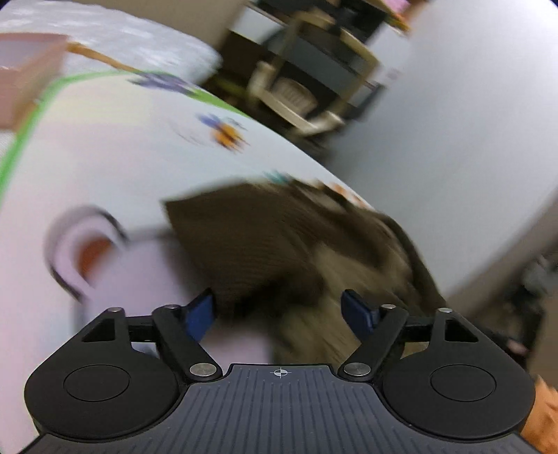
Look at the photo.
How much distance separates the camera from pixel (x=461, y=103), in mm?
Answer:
About 817 millimeters.
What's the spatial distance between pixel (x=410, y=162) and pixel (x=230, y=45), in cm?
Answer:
About 108.6 centimeters.
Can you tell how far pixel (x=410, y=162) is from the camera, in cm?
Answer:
About 103.1 centimeters.
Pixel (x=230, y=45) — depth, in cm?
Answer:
About 111.2 centimeters.
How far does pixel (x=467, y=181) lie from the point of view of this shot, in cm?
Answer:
About 76.1 centimeters.
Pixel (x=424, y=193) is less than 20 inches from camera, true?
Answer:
No.
